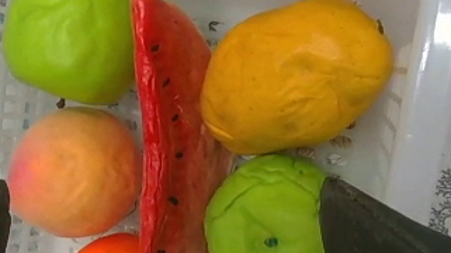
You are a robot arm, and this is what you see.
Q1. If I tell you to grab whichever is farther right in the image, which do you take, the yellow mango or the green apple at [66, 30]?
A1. The yellow mango

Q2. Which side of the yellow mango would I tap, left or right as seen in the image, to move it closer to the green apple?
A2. Right

